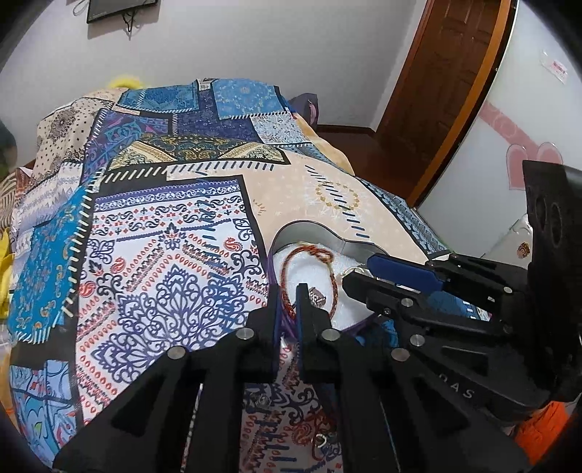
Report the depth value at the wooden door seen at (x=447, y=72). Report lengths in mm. ~1026 mm
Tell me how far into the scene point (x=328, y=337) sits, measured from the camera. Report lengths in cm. ~7.6 cm
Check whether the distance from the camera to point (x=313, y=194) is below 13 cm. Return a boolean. false
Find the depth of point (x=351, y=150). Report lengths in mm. ~1722 mm
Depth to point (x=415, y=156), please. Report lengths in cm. ~159.2 cm
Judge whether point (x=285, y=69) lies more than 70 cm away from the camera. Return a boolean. true
